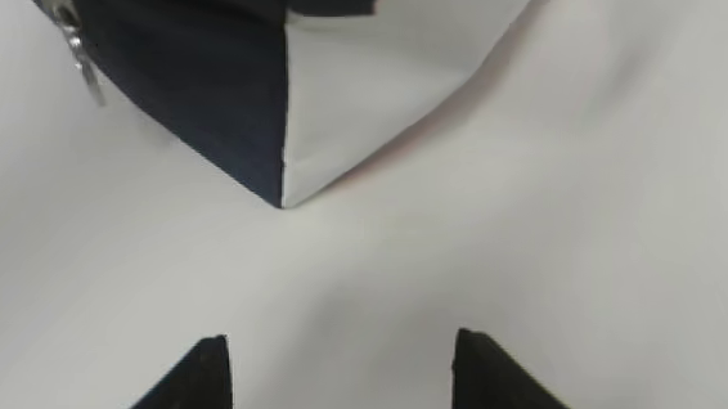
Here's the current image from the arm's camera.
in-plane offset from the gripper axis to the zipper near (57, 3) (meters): left 0.070, up 0.063
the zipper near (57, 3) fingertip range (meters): 0.120
